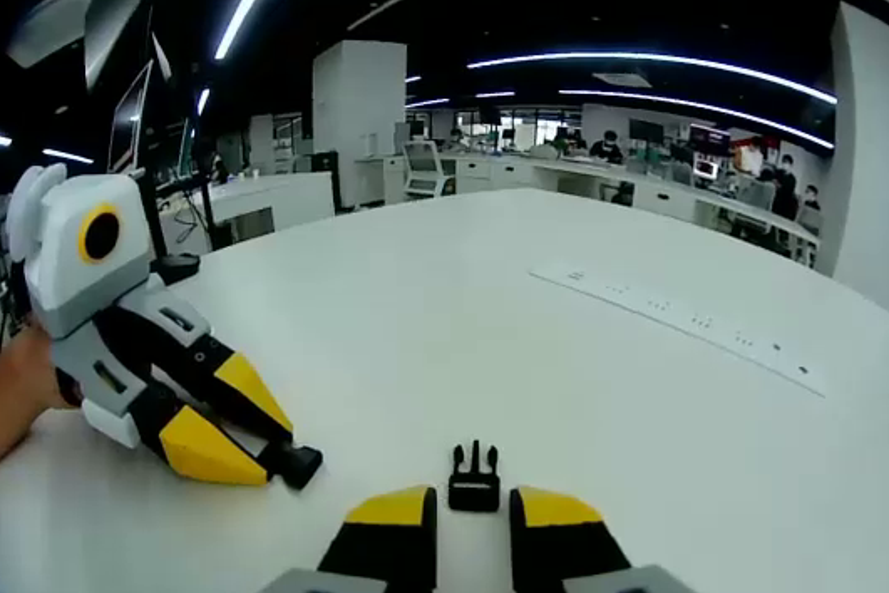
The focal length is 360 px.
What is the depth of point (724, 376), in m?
0.191
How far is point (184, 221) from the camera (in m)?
1.305
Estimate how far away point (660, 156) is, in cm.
357.3
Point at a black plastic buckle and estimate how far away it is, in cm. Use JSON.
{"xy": [471, 489], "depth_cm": 12.4}
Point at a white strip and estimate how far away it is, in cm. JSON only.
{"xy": [586, 92], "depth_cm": 412.2}
